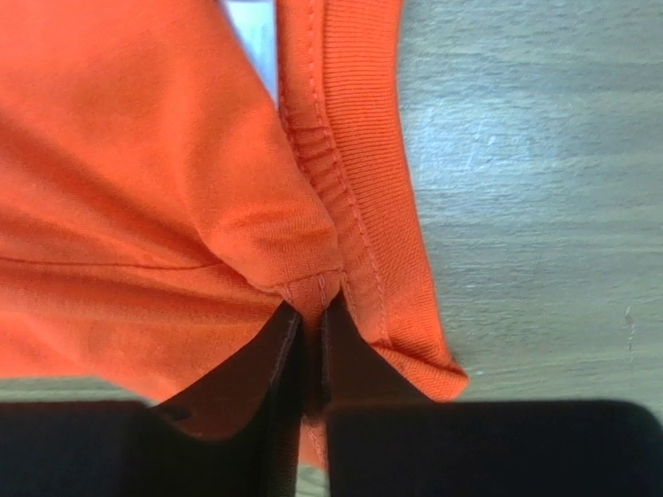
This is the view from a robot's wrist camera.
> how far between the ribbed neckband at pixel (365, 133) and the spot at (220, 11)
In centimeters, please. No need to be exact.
4
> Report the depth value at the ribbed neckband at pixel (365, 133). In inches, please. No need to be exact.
5
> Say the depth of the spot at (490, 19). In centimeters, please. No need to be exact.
13
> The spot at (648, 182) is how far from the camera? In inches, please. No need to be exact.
6
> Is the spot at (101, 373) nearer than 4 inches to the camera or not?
no
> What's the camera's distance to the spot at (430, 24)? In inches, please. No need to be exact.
5
